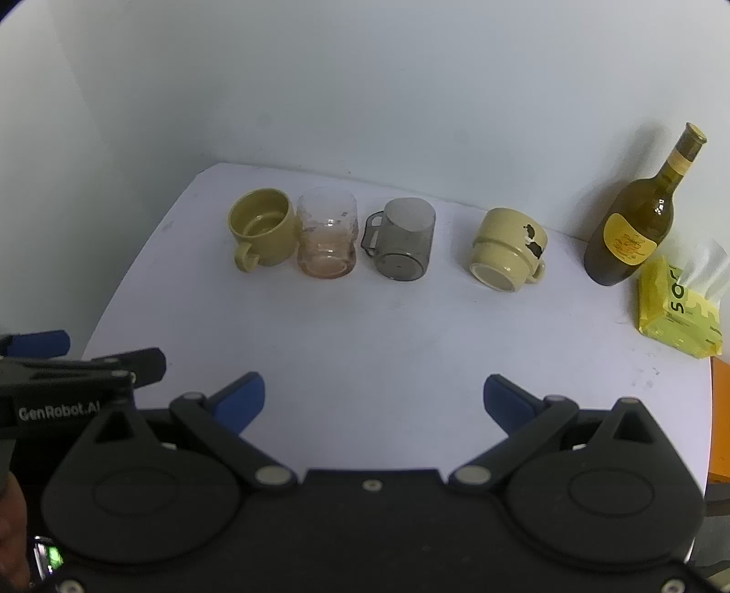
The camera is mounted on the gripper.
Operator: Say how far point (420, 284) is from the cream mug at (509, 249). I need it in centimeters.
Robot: Around 12.9 cm.
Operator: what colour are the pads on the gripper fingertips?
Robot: dark blue
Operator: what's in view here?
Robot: A white table against a wall with a row of mugs and clear cups, a bottle and a tissue pack, seen past black gripper jaws.
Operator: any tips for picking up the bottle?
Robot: Grip it firmly around the body and keep it upright, since it could be breakable glass.
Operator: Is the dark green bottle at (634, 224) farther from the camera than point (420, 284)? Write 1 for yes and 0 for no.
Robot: 0
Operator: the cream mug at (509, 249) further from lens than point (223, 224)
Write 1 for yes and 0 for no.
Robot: 0
